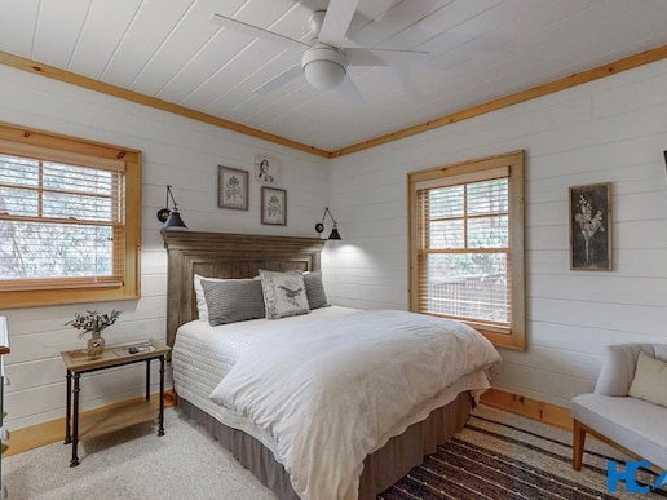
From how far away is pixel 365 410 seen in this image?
1649 mm

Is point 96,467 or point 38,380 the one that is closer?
point 96,467

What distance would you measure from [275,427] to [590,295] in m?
2.38

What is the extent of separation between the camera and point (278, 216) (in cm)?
405

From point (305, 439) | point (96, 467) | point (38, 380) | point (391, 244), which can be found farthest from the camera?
point (391, 244)

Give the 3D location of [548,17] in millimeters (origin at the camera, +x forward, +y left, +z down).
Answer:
(1959, -1246, -1343)

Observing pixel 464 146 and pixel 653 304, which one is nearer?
pixel 653 304

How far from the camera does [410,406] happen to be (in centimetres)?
187

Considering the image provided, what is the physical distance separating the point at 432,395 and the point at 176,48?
2749mm

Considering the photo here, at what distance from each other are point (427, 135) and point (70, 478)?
3.80m

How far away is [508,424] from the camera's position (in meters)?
2.62

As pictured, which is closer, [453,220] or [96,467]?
[96,467]

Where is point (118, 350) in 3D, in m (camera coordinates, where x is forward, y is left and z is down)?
(2.65, 1.56, 0.73)

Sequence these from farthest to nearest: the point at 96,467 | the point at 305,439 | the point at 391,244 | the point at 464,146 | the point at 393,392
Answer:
the point at 391,244, the point at 464,146, the point at 96,467, the point at 393,392, the point at 305,439

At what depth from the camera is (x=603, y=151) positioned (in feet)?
8.03

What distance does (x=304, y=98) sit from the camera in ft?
10.1

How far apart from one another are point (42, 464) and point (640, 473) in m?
3.57

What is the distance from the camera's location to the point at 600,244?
8.01ft

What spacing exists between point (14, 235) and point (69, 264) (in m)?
0.36

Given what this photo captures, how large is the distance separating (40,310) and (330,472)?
2.39m

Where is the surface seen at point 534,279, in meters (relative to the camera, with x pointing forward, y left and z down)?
(2.79, -1.65, 0.24)

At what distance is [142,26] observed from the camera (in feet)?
7.12

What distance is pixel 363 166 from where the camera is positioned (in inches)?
165
